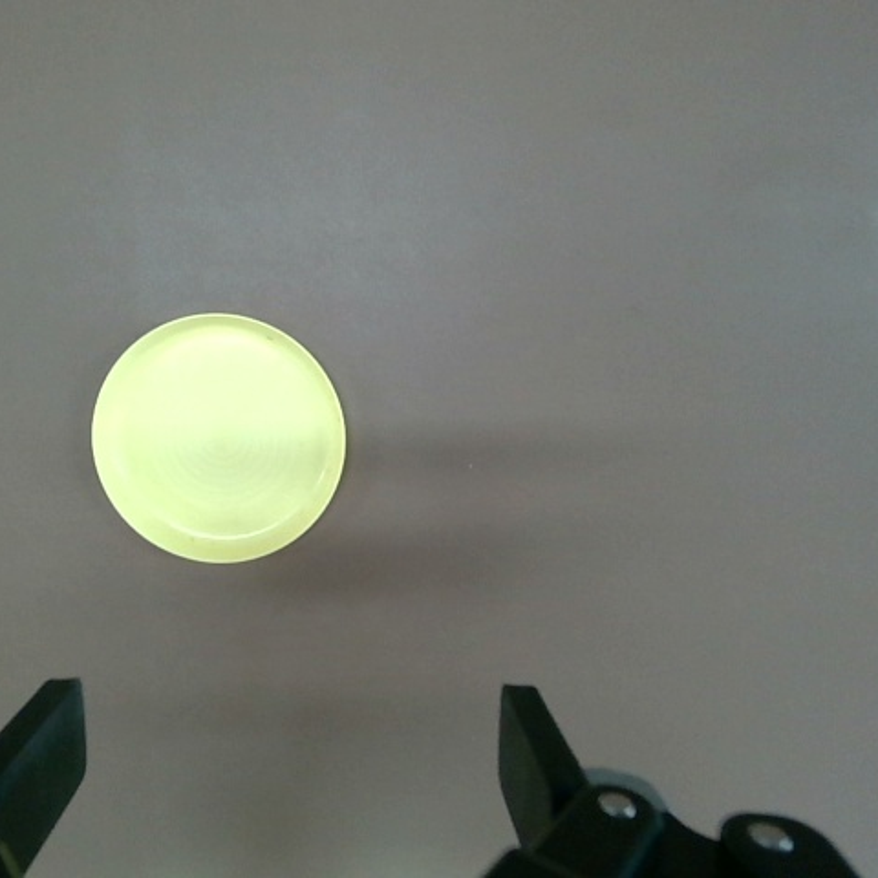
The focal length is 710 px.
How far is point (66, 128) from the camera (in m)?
0.50
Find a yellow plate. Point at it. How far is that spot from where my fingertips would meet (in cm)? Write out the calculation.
Where the fingertips would meet: pixel (298, 699), depth ~ 16.4 cm
Yellow plate: pixel (216, 419), depth ~ 53.1 cm
Forward = object depth - fingertip depth = 53.1 - 16.4 = 36.7 cm
Right of the fingertips ~ -8.5 cm
Down from the fingertips ~ -7.6 cm
Distance = sqrt(forward**2 + right**2 + down**2) = sqrt(36.7**2 + (-8.5)**2 + (-7.6)**2) = 38.4 cm
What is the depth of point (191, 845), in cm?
58.7
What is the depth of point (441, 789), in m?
0.58
